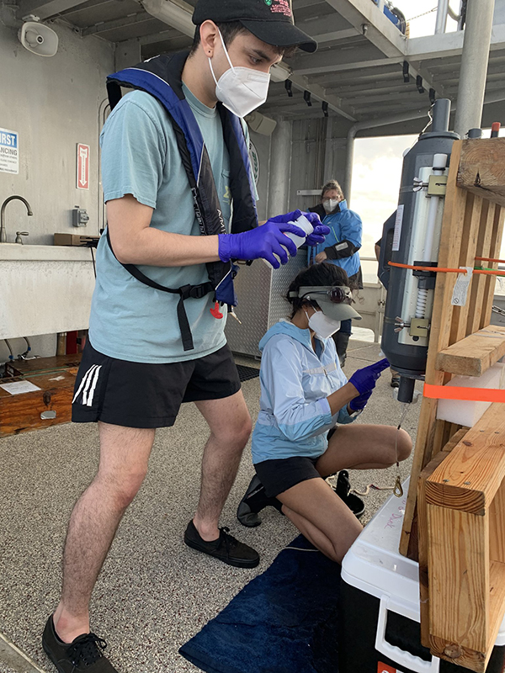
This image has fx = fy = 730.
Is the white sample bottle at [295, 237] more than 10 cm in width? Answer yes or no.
No.
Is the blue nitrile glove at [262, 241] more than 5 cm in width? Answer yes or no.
Yes.
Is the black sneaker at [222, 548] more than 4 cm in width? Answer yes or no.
Yes.
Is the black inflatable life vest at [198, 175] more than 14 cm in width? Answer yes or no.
Yes.
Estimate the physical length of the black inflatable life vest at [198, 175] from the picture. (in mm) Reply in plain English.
The longest visible dimension of the black inflatable life vest at [198, 175] is 567 mm.
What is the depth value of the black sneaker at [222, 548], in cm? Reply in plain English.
The depth of the black sneaker at [222, 548] is 204.6 cm.
